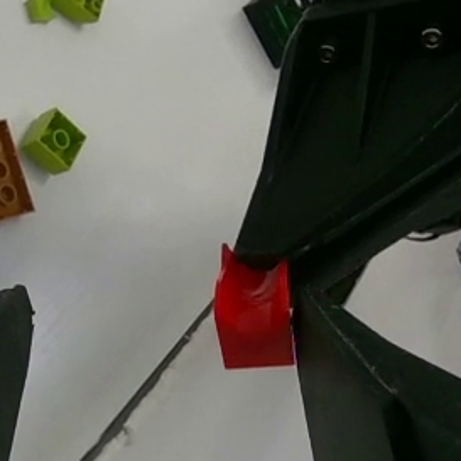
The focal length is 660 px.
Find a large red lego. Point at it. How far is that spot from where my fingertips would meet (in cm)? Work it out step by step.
Where the fingertips would meet: at (158, 306), depth: about 14.9 cm
Large red lego: at (252, 308), depth: about 14.3 cm
Forward = object depth - fingertip depth = 14.3 - 14.9 = -0.6 cm
Right of the fingertips: about 2.1 cm
Down from the fingertips: about 0.0 cm
Straight-line distance = sqrt(forward^2 + right^2 + down^2) = sqrt((-0.6)^2 + 2.1^2 + 0.0^2) = 2.2 cm
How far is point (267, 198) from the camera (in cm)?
16.7
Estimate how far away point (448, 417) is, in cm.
7.5
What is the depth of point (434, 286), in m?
0.907
